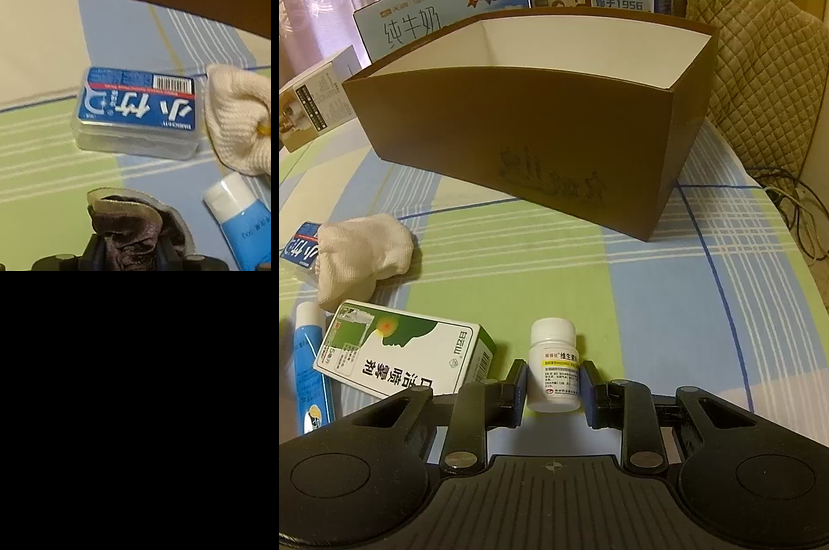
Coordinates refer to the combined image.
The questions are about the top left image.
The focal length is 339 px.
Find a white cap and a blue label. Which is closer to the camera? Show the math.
White cap: at (232, 196), depth ≈ 19.4 cm
Blue label: at (139, 112), depth ≈ 21.4 cm
Comparison: 19.4 < 21.4
Closer to the camera: white cap
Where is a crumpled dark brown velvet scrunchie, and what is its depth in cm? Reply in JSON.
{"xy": [128, 258], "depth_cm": 13.9}
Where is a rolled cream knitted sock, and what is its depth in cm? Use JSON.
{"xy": [255, 126], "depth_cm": 20.1}
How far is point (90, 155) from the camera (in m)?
0.232
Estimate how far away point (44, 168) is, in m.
0.225
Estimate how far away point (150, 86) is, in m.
0.226
